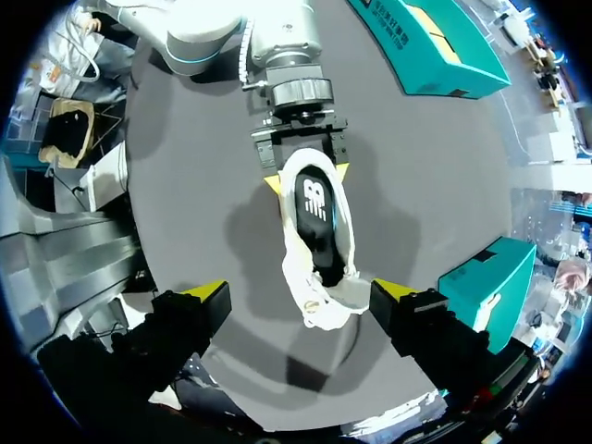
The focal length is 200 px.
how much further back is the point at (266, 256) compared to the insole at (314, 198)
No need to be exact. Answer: 5 centimeters.
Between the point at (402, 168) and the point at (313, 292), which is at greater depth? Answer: The point at (402, 168).
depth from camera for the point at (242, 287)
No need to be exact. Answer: 33 centimeters.
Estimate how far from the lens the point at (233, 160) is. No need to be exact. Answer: 31 centimeters.
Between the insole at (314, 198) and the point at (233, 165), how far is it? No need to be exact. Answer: 15 centimeters.
